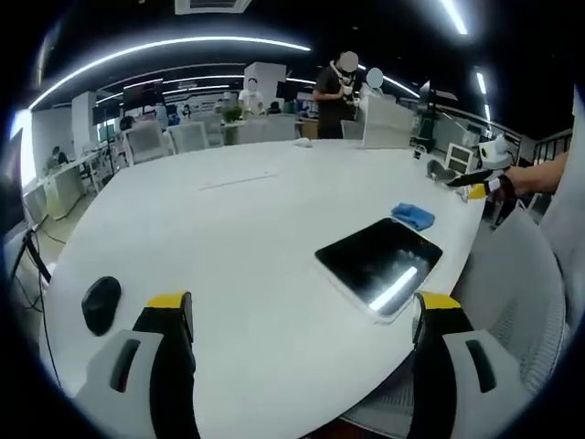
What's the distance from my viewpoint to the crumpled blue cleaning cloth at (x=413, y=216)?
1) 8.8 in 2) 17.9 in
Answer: 2
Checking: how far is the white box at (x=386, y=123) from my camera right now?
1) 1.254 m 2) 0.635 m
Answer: 1
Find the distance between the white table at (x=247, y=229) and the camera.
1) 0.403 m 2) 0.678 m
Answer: 1
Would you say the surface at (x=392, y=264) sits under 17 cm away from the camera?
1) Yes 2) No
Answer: 2
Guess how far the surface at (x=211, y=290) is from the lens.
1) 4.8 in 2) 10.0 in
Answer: 2
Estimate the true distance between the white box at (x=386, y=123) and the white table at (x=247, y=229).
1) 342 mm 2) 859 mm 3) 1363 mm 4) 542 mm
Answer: 3
